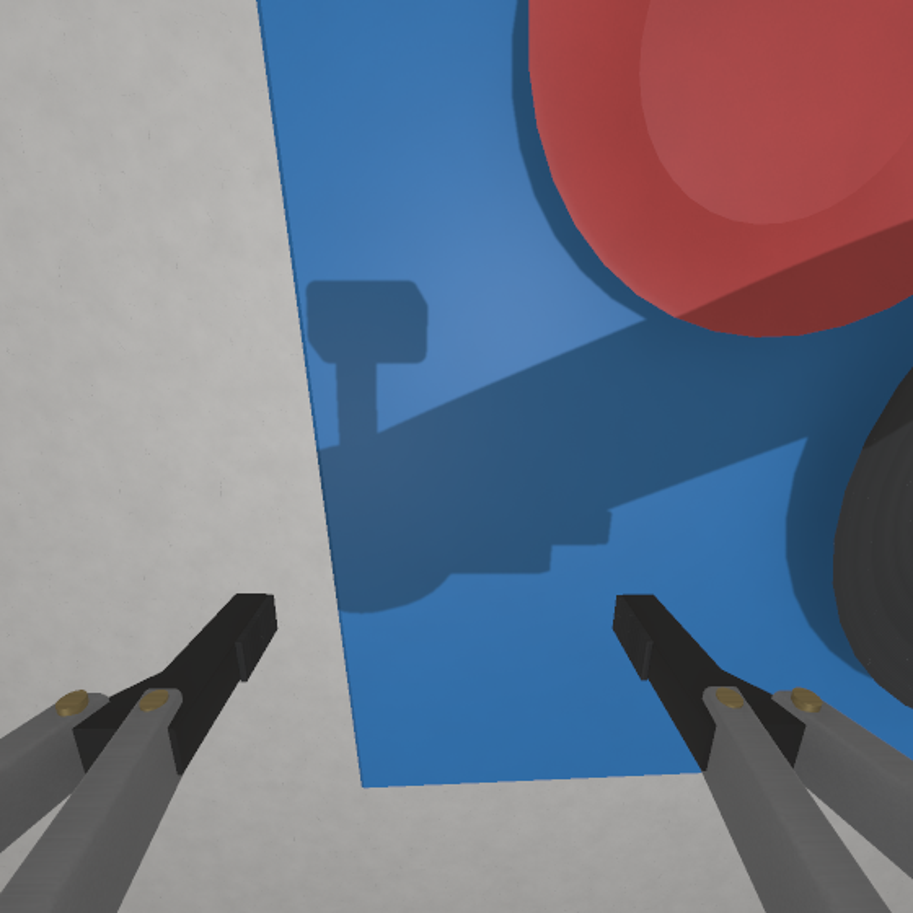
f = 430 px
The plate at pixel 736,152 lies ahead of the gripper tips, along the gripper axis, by 58 millimeters.
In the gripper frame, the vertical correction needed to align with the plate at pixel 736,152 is 133 millimeters up.
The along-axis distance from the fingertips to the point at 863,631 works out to 45 millimeters.
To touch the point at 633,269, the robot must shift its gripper 62 millimeters to the right, 95 millimeters up and 46 millimeters forward.
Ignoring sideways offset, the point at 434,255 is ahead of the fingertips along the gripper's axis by 62 millimeters.
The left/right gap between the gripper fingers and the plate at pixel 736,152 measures 97 millimeters to the right.
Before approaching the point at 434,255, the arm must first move 4 millimeters to the left and 102 millimeters up.
